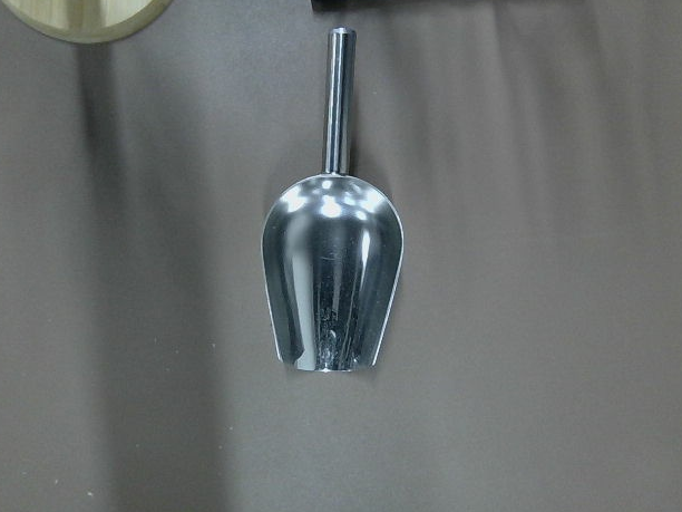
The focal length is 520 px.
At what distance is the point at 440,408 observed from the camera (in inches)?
15.58

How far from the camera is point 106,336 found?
1.254 feet

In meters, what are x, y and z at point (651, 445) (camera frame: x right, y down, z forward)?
(0.245, 0.149, 0.405)

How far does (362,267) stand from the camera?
0.362 meters

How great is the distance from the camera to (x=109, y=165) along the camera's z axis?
0.381 meters

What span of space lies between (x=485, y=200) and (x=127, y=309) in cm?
28.2

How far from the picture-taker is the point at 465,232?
15.53 inches

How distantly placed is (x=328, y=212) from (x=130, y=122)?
165mm

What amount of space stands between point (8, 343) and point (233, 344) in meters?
0.164

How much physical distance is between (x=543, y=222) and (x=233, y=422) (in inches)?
11.06

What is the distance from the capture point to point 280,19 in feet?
1.266

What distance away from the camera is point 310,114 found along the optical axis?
38.8 cm

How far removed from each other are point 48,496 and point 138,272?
179 mm

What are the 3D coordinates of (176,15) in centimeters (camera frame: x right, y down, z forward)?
(-12.2, -17.9, 38.2)

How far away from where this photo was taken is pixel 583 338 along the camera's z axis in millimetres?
401

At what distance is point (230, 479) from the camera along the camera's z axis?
38.8cm

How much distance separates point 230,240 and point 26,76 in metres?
0.191

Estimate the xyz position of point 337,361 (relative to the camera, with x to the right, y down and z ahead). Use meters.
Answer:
(-0.003, 0.078, 0.378)
